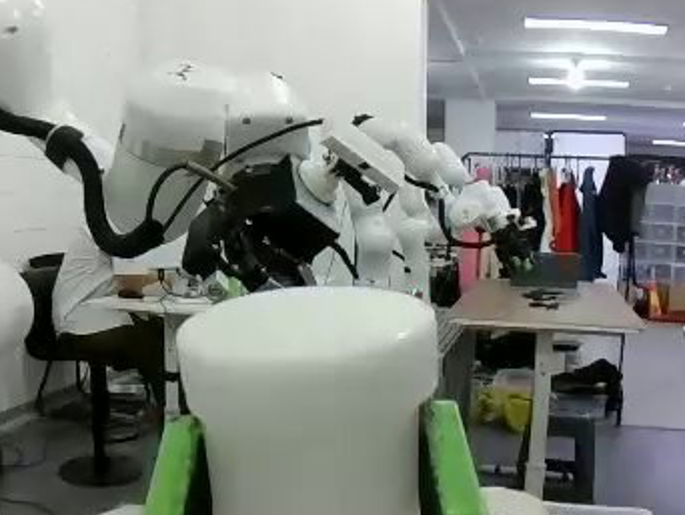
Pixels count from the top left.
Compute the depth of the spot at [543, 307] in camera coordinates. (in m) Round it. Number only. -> 2.3
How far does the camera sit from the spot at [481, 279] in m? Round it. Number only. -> 3.5
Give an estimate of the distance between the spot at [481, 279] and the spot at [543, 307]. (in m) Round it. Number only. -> 1.1
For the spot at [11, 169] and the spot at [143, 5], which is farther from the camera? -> spot at [143, 5]
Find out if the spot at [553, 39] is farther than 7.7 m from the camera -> nope
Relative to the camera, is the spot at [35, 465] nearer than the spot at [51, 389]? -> yep
